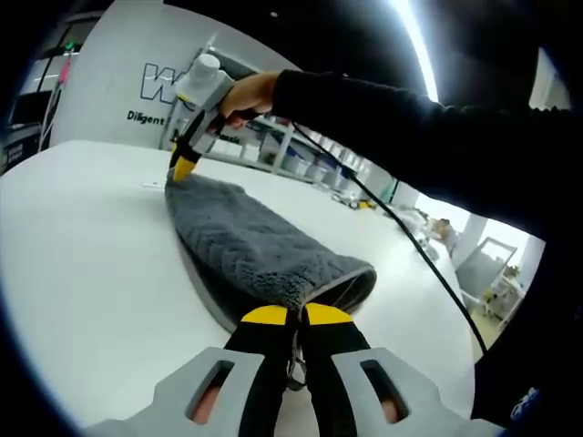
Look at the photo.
Q1. quick check: point [346, 199] or the dark sleeve at [401, 127] closer to cam?
A1. the dark sleeve at [401, 127]

Q2. From where the camera is, is point [405, 344] the more distant one compared to point [438, 285]? Answer yes or no.
A2. no

Q3. Between point [197, 312] and point [291, 310], which is nearer the lens?
A3. point [291, 310]

Q4. How much is the distance from the dark sleeve at [401, 127] to point [198, 350]?
A4. 287 millimetres

Q5. Say the depth of point [198, 350].
A5. 92 millimetres

Q6. Give the depth of point [311, 220] relative to the camera.
A6. 514 millimetres

